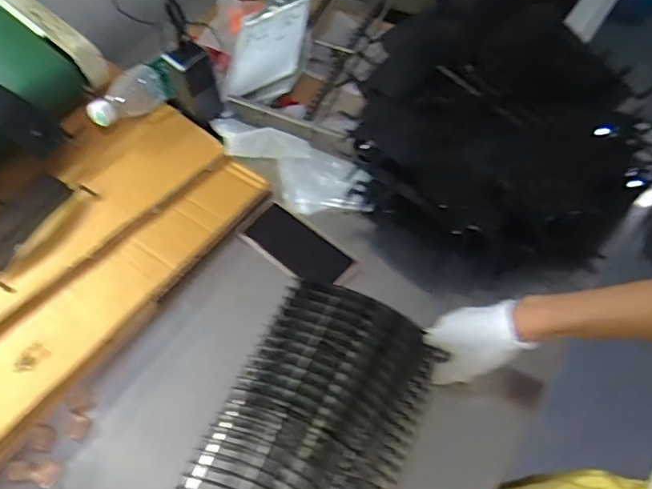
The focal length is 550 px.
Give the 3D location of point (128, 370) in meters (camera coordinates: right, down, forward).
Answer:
(-0.243, 0.154, 0.663)

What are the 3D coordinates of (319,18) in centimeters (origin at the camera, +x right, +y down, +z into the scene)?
(-1.3, -42.4, 103.2)

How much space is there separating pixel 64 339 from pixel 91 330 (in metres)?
0.034

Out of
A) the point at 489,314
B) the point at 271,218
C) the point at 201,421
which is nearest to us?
the point at 489,314

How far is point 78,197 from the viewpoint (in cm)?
75.9

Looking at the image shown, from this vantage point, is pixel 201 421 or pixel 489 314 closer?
pixel 489 314

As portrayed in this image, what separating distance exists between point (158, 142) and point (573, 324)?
24.33 inches

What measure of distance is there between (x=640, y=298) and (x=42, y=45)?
838 mm

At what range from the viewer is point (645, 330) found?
0.506m

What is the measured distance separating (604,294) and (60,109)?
74.1cm

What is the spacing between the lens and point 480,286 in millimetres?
743

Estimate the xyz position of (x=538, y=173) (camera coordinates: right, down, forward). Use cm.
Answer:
(28.3, -9.5, 75.0)

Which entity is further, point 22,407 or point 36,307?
point 36,307

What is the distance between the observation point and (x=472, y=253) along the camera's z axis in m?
0.710

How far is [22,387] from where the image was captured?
622 mm

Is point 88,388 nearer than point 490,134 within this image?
Yes

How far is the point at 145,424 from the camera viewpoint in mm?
659

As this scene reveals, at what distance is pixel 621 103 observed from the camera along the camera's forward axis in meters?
0.746

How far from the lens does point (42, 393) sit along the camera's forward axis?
0.619 metres

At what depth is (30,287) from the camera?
2.266ft

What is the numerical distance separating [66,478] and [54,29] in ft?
2.084

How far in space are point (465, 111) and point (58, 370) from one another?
595 millimetres

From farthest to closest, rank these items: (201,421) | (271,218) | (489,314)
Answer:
(271,218) → (201,421) → (489,314)
